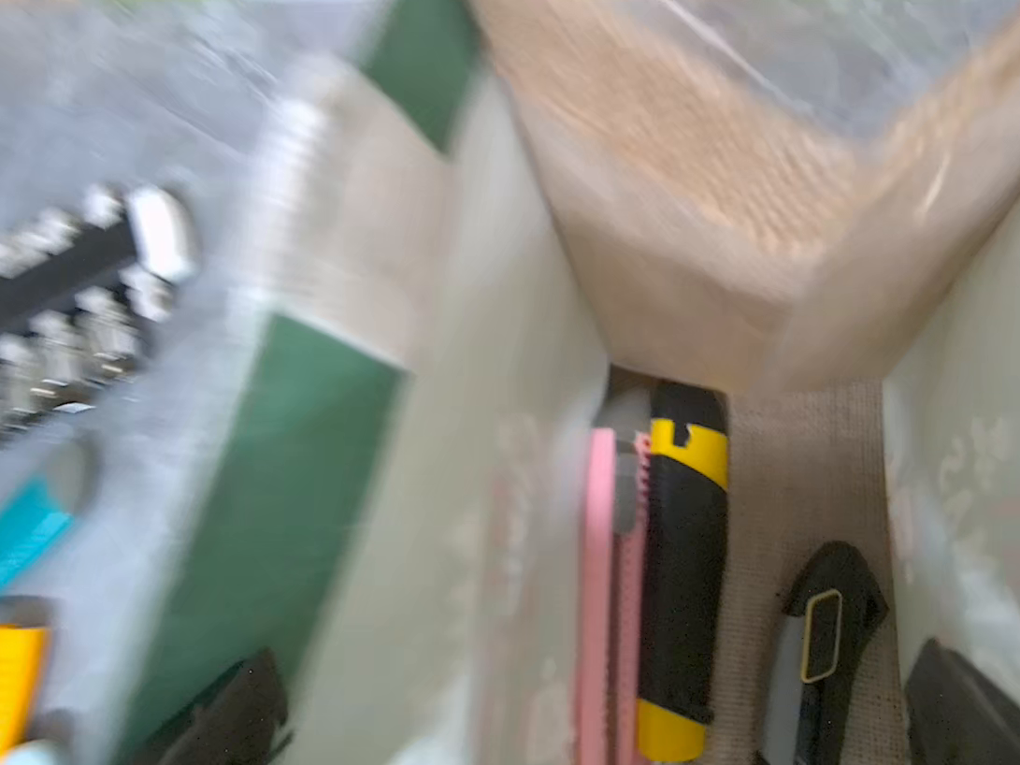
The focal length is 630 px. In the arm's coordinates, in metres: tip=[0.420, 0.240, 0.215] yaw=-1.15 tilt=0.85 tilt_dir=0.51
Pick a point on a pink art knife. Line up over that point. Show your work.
Pink art knife: at (610, 631)
Going straight down, the gripper lands at: (625, 644)
Error right in the picture ~ -0.006 m
Error up in the picture ~ 0.005 m
Picture right, in the arm's axes = (cos(yaw), sin(yaw)) = (cos(-1.15), sin(-1.15)) = (0.408, -0.913)
Picture up, in the arm's axes = (-sin(yaw), cos(yaw)) = (0.913, 0.408)
Move = error right * picture right + error up * picture up = -0.006 * (0.408, -0.913) + 0.005 * (0.913, 0.408) = (0.002, 0.008) m
New position = tip + move = (0.420, 0.240) + (0.002, 0.008) = (0.422, 0.248) m
Distance to move = sqrt(0.002**2 + 0.008**2) = 0.008 m
Already lined up (within 0.02 m)? 0.008 < 0.02, so yes
